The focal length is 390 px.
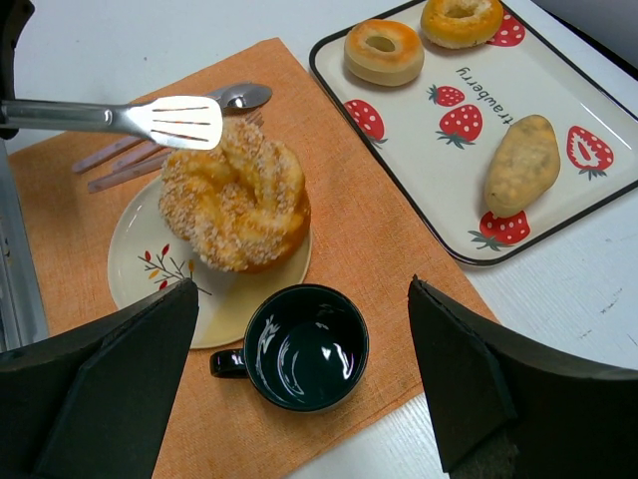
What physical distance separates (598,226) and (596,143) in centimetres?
10.2

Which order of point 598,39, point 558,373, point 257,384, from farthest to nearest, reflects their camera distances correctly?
point 598,39, point 257,384, point 558,373

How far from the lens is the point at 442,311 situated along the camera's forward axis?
0.113 metres

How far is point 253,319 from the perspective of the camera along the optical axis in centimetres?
28.2

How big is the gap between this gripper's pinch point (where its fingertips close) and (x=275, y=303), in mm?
150

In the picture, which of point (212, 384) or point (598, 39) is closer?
point (212, 384)

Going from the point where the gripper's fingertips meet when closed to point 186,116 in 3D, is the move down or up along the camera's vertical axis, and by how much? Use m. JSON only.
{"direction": "up", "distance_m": 0.115}

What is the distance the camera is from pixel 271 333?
0.317 meters

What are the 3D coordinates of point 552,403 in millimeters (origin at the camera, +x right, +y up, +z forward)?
(37, -25, 61)

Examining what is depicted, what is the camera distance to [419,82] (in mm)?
475

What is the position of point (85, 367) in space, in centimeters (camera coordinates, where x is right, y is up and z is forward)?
(-4.6, -2.4, 7.5)

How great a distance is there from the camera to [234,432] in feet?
1.072

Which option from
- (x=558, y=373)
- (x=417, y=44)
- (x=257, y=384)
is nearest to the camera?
(x=558, y=373)

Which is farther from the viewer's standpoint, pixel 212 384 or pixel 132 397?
pixel 212 384

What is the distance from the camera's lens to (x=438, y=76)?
0.477m

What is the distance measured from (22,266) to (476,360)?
1.554ft

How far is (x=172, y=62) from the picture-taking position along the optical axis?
1.728ft

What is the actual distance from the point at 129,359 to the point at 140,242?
1.119 ft

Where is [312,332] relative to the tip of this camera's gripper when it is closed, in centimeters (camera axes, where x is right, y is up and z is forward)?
(0.0, -6.1, 19.9)

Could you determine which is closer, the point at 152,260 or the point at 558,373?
the point at 558,373

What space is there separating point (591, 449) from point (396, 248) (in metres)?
0.319

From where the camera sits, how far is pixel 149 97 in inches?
19.41

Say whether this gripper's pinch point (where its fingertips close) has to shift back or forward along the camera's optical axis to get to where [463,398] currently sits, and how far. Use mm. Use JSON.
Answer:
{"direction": "back", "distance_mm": 53}

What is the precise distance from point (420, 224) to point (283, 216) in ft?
0.461

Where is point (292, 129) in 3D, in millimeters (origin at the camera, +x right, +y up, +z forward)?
(-31, 135, 453)

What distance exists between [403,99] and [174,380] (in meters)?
0.431

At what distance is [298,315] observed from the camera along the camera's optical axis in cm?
33.4
